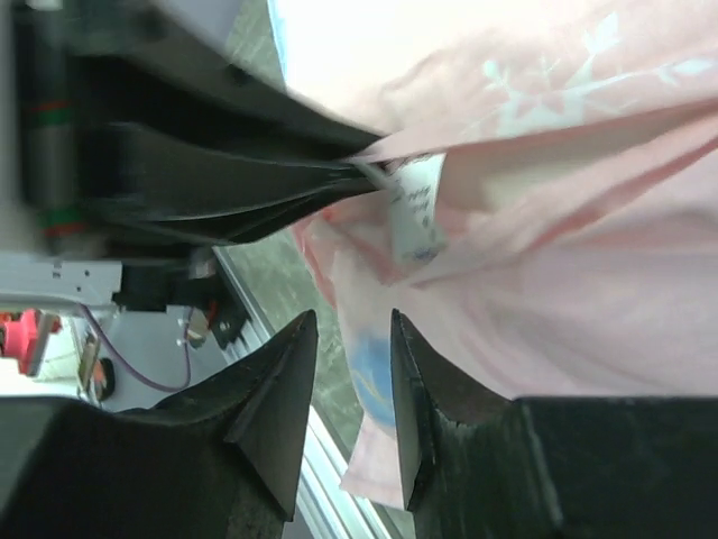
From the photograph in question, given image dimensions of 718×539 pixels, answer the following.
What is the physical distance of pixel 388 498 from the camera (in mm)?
387

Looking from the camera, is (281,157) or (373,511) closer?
(281,157)

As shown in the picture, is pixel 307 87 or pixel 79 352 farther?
pixel 79 352

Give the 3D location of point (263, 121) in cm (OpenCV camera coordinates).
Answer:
(-3.5, -4.8, 14.5)

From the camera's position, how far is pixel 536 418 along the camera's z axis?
0.03 m

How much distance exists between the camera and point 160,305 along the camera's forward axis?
0.56 m

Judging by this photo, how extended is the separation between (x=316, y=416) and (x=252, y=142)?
0.37 metres

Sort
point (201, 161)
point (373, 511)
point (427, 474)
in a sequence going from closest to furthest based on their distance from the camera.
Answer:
point (427, 474) → point (201, 161) → point (373, 511)

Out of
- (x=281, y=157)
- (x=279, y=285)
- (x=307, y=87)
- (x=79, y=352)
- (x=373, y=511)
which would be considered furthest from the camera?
(x=79, y=352)

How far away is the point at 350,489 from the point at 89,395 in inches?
31.38

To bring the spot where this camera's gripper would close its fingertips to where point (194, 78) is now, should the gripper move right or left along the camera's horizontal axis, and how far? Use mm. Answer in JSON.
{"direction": "left", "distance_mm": 43}

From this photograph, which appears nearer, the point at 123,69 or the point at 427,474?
the point at 427,474

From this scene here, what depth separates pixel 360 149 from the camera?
178mm

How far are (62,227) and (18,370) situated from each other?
1629 millimetres

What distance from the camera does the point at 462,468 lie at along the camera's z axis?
2.05 inches

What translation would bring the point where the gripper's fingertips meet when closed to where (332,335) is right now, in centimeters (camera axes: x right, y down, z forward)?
(-3.1, 5.2, 30.9)

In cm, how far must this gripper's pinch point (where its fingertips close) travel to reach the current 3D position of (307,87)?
16.9

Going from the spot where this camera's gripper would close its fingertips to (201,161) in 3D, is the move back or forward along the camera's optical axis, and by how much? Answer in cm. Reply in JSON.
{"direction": "back", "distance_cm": 2.6}

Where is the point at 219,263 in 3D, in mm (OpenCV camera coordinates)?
(-215, -6, 636)

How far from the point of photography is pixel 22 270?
1.425 feet

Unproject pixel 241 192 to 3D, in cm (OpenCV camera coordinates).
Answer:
(-3.9, -2.3, 13.7)

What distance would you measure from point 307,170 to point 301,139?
0.047ft

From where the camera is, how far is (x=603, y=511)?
2.9 centimetres

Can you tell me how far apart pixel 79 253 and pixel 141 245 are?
0.127ft

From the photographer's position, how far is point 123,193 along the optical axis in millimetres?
102

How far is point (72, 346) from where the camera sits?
1162mm

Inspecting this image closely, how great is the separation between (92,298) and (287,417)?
477 millimetres
